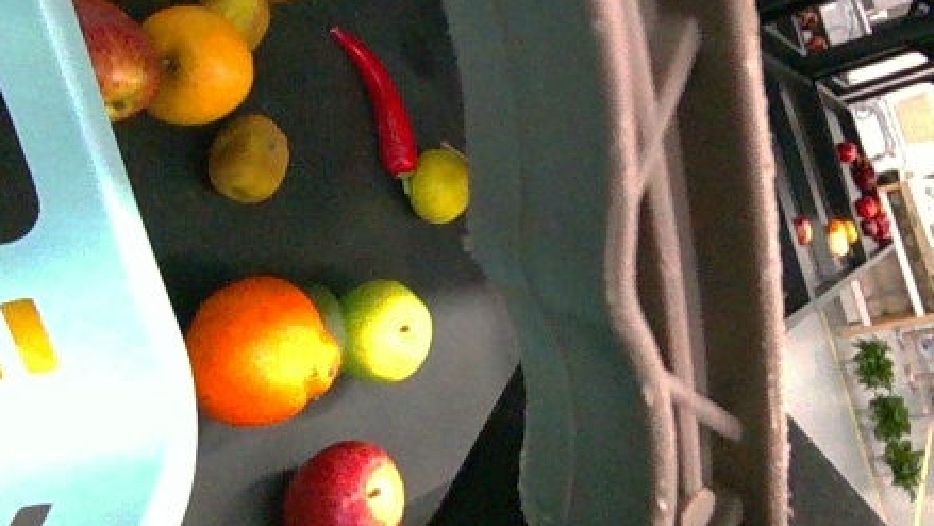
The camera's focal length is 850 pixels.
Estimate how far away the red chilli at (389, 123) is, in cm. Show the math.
Physical span: about 13.8 cm
Edges: (354, 36), (410, 174)
Span in pixels = sqrt((410 - 354)^2 + (174 - 36)^2) = 149 px
Distance from the camera = focal length * physical span / span in pixels = 850 * 13.8 / 149 = 78.7 cm
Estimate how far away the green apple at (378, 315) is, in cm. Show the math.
Physical span: about 7.8 cm
Edges: (369, 281), (397, 380)
Span in pixels = sqrt((397 - 369)^2 + (380 - 281)^2) = 103 px
Distance from the camera = focal length * physical span / span in pixels = 850 * 7.8 / 103 = 64.4 cm
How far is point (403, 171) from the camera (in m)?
0.79
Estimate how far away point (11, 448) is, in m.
0.24
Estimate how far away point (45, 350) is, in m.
0.24
